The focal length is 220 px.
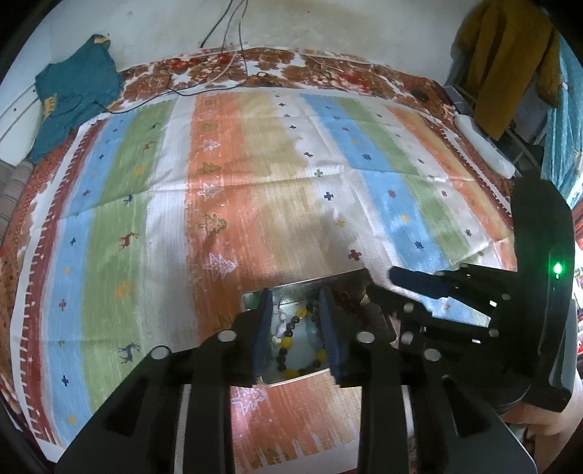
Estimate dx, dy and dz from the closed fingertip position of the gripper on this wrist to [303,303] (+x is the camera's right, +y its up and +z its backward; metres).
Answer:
(0.009, -0.042, -0.134)

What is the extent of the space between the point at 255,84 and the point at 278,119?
0.263 metres

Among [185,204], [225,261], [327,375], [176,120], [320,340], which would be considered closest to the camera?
[327,375]

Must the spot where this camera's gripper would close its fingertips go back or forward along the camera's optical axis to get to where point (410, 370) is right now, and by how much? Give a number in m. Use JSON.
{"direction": "back", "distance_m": 0.073}

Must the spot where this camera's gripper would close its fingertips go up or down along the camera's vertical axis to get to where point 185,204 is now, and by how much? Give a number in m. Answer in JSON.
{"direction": "up", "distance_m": 0.091}

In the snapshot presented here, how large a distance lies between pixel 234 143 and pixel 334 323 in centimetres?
41.9

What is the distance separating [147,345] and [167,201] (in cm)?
21.7

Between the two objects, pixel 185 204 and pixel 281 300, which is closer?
pixel 281 300

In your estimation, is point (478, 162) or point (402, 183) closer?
point (402, 183)

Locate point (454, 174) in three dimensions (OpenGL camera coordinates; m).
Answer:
(0.482, 0.202, -0.536)

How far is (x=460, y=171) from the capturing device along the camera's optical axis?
558mm

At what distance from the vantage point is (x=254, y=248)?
0.989ft

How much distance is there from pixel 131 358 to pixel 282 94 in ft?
2.307

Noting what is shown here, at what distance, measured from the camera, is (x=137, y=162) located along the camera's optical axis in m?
0.344

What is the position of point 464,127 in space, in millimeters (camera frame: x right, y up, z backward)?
(805, 541, -741)

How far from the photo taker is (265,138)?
0.433 metres

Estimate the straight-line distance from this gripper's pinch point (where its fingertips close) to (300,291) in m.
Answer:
0.111

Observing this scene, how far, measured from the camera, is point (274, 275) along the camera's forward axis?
287mm

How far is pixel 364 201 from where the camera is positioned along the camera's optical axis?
37.8cm

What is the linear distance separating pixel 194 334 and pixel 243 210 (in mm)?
191

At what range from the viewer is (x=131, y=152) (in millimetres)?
355

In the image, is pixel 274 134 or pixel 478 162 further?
pixel 478 162

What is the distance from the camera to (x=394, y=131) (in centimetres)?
57.8

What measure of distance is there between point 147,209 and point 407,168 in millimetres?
550

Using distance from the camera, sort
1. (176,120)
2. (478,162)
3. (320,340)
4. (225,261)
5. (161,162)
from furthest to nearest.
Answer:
(478,162) → (176,120) → (161,162) → (225,261) → (320,340)

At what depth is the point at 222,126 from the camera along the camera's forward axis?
17.10 inches

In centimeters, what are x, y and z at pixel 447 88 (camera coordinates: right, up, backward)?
(88.4, 88.6, -84.9)
